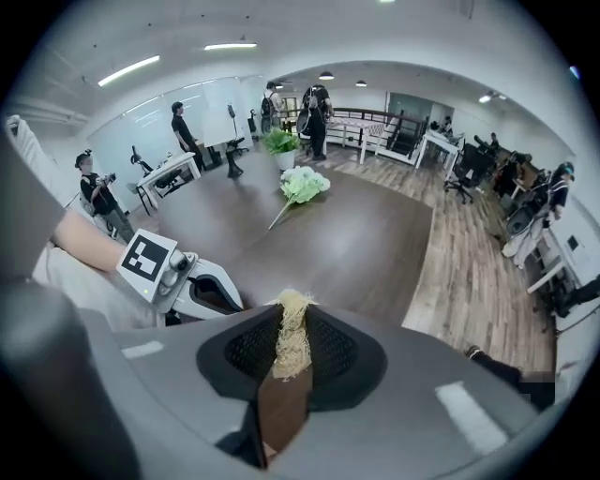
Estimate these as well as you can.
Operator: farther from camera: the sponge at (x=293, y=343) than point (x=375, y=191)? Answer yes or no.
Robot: no
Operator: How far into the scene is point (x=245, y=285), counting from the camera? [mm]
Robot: 294 mm
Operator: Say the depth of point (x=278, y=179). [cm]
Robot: 62.2 cm
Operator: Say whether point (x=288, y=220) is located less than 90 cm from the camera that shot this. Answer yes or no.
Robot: yes
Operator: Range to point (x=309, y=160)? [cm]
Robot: 270.2 cm
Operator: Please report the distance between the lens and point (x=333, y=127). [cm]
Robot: 328.3 cm
